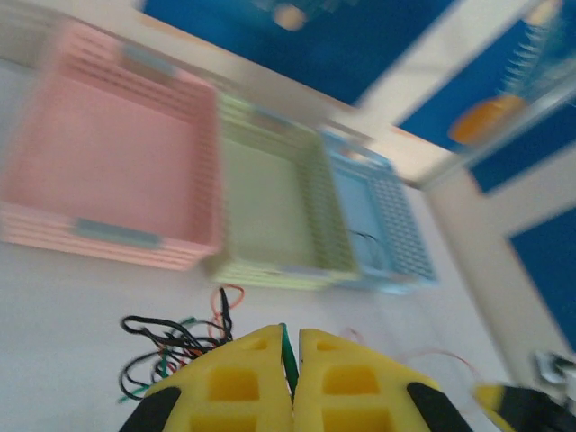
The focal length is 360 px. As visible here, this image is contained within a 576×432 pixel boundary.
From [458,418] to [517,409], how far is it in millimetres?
511

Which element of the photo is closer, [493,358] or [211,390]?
[211,390]

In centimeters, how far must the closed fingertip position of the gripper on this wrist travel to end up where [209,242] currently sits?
32.7

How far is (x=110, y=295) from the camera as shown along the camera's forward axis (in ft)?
1.25

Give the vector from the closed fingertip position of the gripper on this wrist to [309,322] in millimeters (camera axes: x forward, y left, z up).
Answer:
(425, -29, -122)

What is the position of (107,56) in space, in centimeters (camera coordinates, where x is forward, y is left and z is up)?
(47.7, 24.6, 21.6)

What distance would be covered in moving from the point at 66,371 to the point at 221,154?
0.30 meters

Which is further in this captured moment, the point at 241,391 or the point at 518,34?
the point at 518,34

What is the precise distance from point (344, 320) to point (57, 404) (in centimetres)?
38.7

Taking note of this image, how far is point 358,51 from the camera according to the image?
59.1 centimetres

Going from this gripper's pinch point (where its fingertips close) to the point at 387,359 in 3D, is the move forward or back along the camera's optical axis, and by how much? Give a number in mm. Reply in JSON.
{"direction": "back", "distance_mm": 20}

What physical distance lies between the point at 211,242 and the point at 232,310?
0.357 ft

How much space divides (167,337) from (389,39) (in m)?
0.56

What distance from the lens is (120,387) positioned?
34.2cm

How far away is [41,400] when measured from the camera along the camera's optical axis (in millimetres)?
304

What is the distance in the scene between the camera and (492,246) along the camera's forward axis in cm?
85.5

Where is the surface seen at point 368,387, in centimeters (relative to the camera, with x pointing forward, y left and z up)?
(7.1, -1.6, -3.5)

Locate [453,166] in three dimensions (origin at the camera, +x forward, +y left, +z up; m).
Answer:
(0.940, -0.439, 0.132)

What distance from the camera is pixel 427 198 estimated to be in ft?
3.30

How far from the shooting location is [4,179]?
0.31 meters

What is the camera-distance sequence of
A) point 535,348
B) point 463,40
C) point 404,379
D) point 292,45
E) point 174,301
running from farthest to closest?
point 535,348
point 463,40
point 292,45
point 174,301
point 404,379

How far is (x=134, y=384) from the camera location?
1.147ft

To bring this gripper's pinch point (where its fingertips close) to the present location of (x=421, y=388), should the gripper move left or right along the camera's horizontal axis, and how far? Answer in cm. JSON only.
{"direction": "right", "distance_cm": 2.2}

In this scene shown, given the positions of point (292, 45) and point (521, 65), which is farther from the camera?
point (521, 65)

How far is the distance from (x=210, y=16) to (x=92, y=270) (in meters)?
0.37

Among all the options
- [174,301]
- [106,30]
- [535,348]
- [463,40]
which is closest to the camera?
[174,301]

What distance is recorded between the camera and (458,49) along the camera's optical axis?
636 mm
